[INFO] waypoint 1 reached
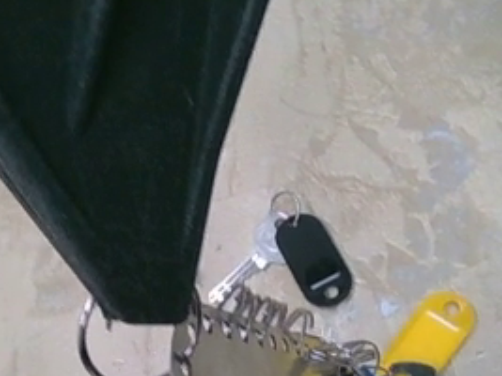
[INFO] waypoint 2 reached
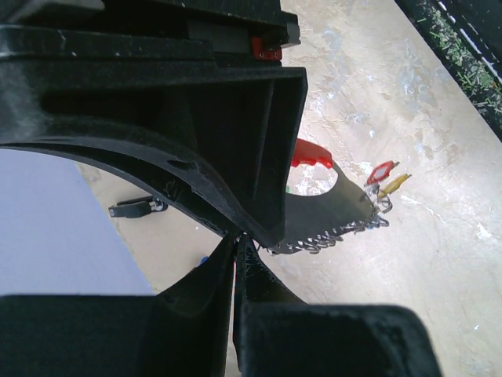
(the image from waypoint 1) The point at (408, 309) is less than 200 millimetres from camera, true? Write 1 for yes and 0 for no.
0

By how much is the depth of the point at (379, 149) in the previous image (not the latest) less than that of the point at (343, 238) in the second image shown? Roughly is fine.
121 millimetres.

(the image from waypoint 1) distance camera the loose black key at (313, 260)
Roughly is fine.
322 millimetres.

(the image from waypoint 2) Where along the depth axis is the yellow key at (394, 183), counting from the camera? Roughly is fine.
412 millimetres.

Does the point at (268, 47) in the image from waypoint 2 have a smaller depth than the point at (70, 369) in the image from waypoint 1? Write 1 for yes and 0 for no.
1

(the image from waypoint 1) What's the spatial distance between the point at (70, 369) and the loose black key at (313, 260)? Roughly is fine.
132 millimetres.

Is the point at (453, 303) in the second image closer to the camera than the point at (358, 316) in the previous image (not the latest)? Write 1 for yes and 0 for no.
0

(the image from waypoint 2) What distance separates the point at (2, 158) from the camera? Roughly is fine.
647 millimetres.

